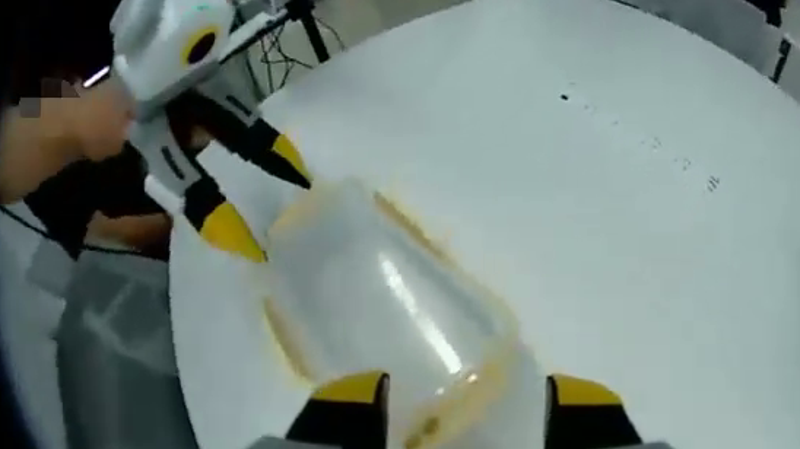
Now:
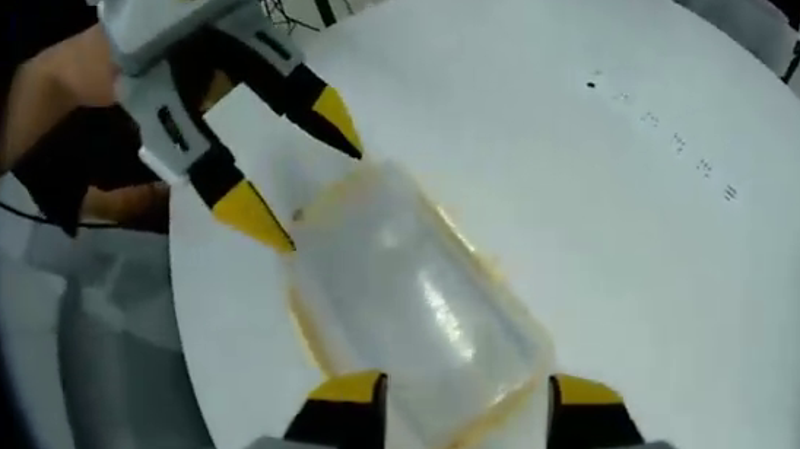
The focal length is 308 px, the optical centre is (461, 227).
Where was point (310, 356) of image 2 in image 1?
[282, 360]
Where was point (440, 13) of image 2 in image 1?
[422, 45]
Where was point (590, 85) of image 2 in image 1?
[563, 97]
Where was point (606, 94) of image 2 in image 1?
[579, 104]
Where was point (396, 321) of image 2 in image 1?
[363, 325]
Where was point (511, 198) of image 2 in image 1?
[479, 205]
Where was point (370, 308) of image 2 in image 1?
[339, 312]
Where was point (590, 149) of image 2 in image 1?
[561, 155]
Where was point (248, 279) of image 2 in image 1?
[232, 288]
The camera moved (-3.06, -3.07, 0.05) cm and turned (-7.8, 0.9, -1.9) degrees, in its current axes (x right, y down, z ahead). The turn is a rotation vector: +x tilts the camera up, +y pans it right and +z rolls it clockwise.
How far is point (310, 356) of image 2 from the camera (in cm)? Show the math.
In image 1: (282, 360)
Lens distortion: too large to triangulate
Depth ≈ 21.8 cm
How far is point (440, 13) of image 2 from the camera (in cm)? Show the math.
In image 1: (422, 45)
Lens distortion: too large to triangulate
Depth ≈ 45.6 cm
